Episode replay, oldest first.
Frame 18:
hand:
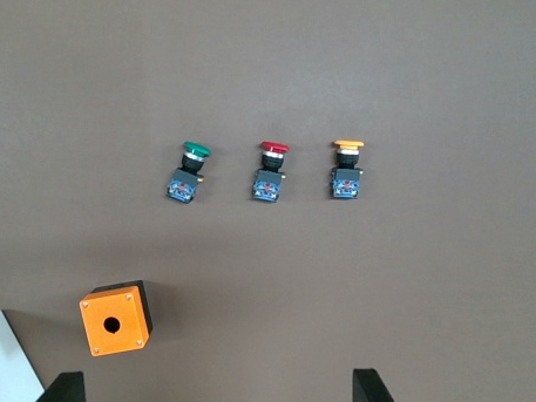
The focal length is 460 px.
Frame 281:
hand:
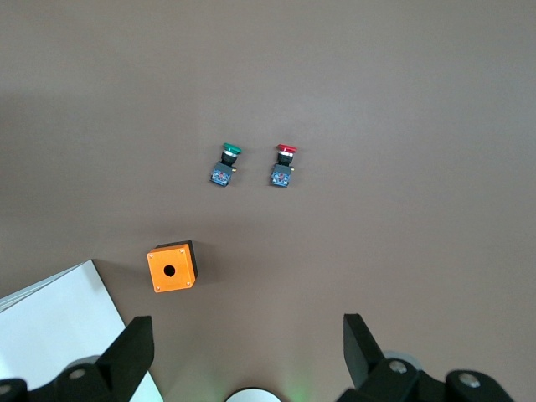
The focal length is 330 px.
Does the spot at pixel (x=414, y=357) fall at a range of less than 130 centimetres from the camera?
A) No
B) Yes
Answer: B
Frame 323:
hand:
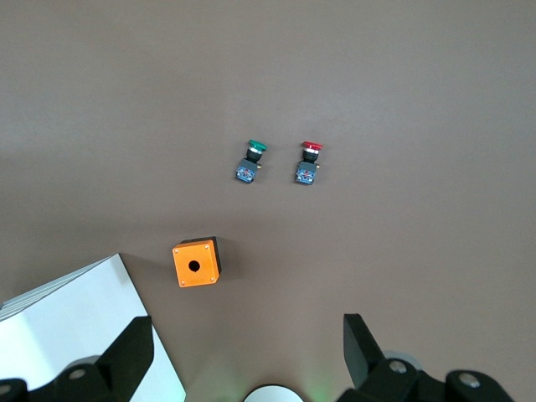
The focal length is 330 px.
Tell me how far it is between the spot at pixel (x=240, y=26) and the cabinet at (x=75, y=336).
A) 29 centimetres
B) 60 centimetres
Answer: B
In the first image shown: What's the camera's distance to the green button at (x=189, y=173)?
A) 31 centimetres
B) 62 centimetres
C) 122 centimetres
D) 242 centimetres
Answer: B
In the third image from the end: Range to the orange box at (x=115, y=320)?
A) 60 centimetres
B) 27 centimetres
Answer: A
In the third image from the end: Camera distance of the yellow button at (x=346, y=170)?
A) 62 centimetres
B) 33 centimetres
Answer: A
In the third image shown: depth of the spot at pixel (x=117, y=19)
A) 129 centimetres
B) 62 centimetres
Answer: B
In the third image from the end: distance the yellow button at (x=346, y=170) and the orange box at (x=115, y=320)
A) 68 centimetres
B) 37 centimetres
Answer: B
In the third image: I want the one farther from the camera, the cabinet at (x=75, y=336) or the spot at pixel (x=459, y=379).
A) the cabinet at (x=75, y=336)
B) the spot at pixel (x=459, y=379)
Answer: A
